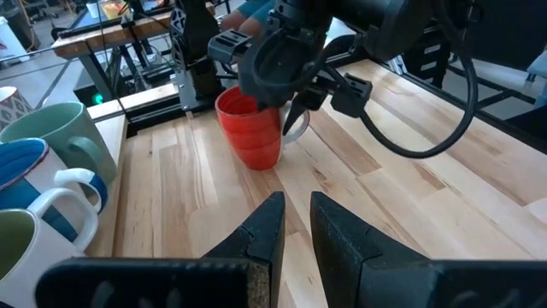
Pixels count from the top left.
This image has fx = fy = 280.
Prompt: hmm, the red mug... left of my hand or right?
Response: left

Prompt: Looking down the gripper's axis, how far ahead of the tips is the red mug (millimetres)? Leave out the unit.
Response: 237

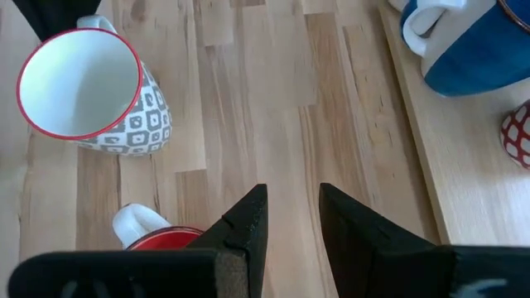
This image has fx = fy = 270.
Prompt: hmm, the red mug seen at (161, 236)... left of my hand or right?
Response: left

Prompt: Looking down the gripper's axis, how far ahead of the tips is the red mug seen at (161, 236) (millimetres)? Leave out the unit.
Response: 41

